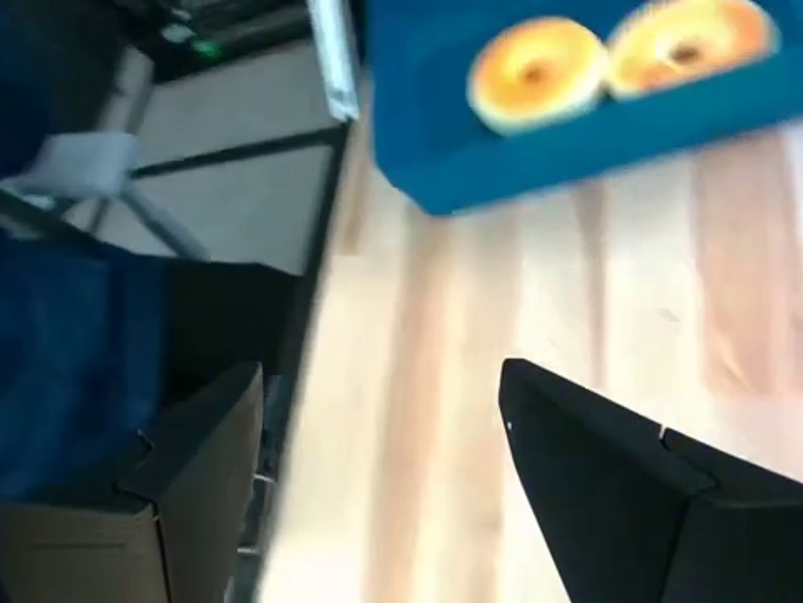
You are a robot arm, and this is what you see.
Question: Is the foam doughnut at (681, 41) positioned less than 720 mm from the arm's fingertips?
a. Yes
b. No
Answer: a

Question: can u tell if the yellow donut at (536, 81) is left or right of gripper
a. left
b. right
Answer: b

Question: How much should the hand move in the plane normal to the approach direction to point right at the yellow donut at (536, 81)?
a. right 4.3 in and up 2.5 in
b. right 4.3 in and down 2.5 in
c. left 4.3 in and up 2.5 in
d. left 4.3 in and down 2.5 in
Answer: a

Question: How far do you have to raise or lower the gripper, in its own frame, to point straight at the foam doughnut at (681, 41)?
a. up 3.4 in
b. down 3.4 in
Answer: a

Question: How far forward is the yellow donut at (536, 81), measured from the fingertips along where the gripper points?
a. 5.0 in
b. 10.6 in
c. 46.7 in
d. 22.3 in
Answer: b

